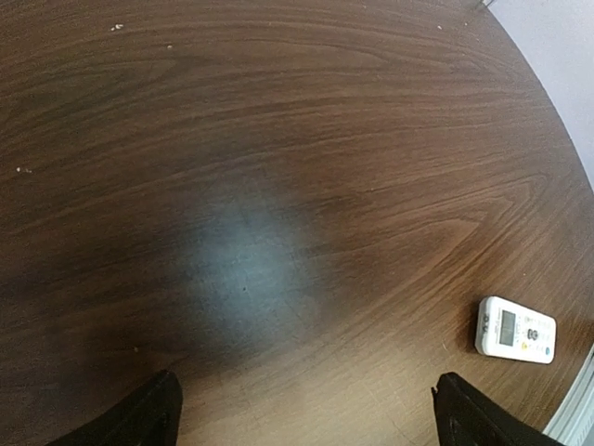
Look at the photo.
**Question:** How far should I advance the hand so its fingertips are level with the white remote control?
A) 21 cm B) 5 cm C) 10 cm
**Answer:** C) 10 cm

**Question:** left or right to line up w/ the white remote control?
A) left B) right
**Answer:** B) right

